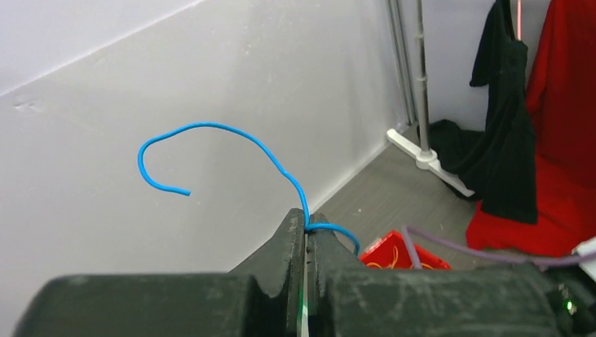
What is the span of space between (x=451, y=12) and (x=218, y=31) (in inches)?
22.05

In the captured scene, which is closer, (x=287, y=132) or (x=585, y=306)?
(x=585, y=306)

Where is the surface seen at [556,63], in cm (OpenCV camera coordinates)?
(51.6, -21.1, 68.2)

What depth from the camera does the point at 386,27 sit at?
0.968 m

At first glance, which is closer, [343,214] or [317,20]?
[317,20]

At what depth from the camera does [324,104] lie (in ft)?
2.998

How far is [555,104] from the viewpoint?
2.367 feet

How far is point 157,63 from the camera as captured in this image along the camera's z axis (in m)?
0.644

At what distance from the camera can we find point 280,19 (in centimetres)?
76.7

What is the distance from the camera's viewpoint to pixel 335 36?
871mm

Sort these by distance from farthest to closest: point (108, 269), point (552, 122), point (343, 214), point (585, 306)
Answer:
point (343, 214) > point (552, 122) > point (108, 269) > point (585, 306)

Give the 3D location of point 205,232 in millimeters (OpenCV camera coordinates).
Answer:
(-208, 146, 805)

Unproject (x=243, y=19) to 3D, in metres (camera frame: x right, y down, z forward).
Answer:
(-0.109, -0.300, 0.717)

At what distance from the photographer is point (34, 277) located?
620mm

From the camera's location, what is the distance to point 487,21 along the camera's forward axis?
719 mm

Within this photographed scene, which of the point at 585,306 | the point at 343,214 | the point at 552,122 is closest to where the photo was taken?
the point at 585,306

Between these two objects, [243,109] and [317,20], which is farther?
[317,20]

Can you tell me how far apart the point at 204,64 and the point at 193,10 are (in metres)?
0.097

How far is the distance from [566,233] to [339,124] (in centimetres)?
56.7

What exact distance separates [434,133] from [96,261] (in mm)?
886

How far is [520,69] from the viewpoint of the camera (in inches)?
19.70

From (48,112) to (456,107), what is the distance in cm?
96.0

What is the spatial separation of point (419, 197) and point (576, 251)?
1.759 ft
